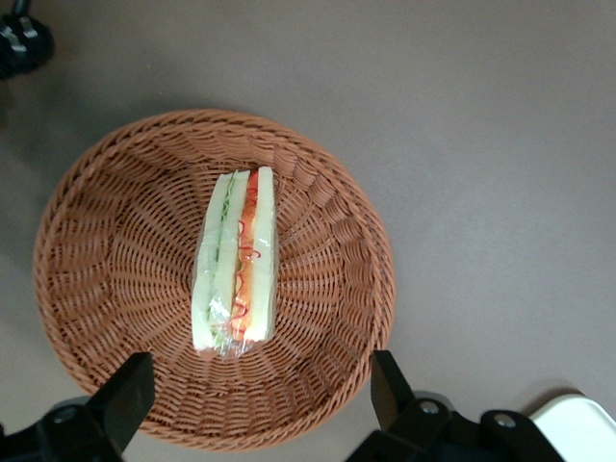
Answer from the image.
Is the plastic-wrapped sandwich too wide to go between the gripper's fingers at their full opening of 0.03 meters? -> yes
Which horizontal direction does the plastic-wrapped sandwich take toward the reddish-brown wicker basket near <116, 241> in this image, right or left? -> left
